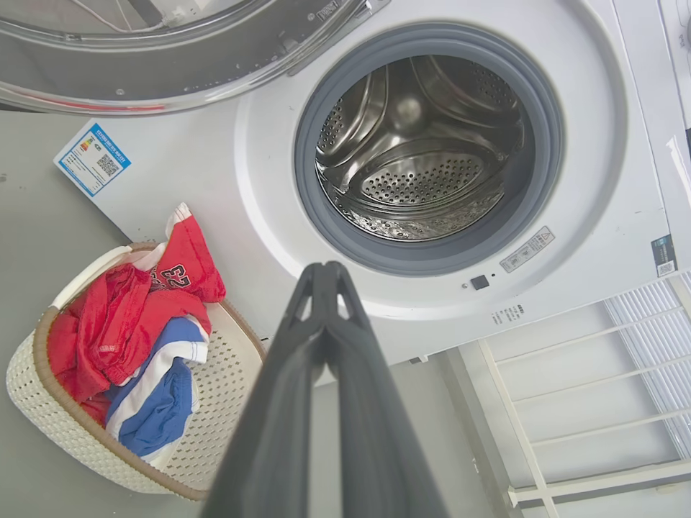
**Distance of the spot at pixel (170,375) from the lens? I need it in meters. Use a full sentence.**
Measured from the camera, the spot at pixel (170,375) is 0.467 meters away.

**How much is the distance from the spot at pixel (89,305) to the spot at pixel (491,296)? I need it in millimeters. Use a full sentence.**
The Euclidean distance from the spot at pixel (89,305) to the spot at pixel (491,296) measures 553 millimeters.

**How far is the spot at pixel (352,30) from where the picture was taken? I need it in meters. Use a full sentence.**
From where the picture was taken, the spot at pixel (352,30) is about 0.384 meters away.

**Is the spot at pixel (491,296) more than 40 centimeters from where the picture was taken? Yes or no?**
yes

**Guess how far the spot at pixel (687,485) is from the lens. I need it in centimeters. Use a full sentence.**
Relative to the camera, the spot at pixel (687,485) sits at a depth of 153.3 centimeters.

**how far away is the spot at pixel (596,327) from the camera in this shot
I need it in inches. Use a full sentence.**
Relative to the camera, the spot at pixel (596,327) sits at a depth of 70.1 inches.

